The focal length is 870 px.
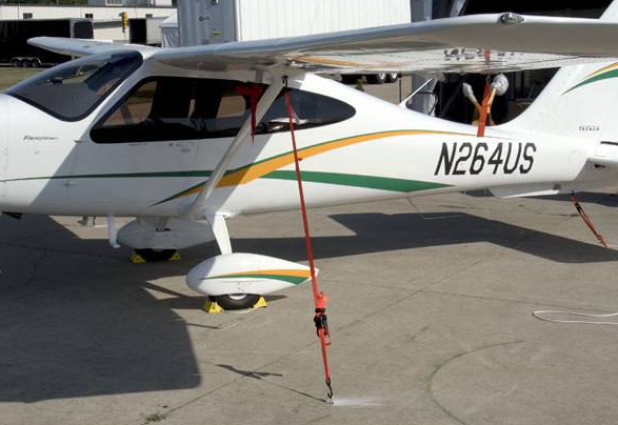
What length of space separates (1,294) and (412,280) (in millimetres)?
3619

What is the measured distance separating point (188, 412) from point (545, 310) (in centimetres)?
311

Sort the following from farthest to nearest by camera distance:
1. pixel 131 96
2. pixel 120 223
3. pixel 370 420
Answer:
pixel 120 223 → pixel 131 96 → pixel 370 420

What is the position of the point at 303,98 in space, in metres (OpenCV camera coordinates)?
(-0.05, -1.01, 7.63)

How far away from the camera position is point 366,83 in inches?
1360

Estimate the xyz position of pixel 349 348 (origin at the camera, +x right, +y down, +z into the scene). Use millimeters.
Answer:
(275, 939, 6063)

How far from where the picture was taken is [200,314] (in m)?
6.93

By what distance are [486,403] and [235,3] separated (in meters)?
17.2

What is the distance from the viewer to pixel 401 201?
1191 cm

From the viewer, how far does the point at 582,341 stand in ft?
20.0

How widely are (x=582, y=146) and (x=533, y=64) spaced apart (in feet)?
7.15

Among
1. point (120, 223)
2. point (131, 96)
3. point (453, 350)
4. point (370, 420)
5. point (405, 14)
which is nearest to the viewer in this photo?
point (370, 420)

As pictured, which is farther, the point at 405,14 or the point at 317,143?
the point at 405,14

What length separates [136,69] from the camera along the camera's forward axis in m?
7.02

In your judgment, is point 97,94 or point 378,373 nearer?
point 378,373

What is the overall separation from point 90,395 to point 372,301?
8.75 ft

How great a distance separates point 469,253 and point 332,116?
7.16 feet

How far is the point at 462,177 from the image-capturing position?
8256 mm

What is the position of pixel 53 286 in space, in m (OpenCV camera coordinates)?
(-2.29, 0.66, 7.75)

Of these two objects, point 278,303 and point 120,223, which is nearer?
point 278,303

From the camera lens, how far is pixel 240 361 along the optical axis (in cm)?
588

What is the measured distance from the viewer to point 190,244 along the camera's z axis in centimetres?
799

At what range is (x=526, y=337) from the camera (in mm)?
6210
